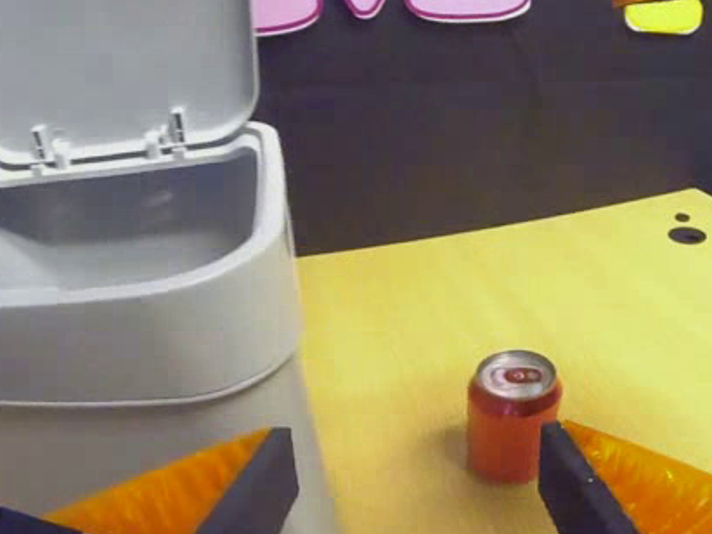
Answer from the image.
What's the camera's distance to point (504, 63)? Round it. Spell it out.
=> sixty centimetres
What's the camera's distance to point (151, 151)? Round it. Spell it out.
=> thirty-one centimetres
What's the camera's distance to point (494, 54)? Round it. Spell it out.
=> fifty-nine centimetres
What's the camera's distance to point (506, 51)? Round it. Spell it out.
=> fifty-nine centimetres
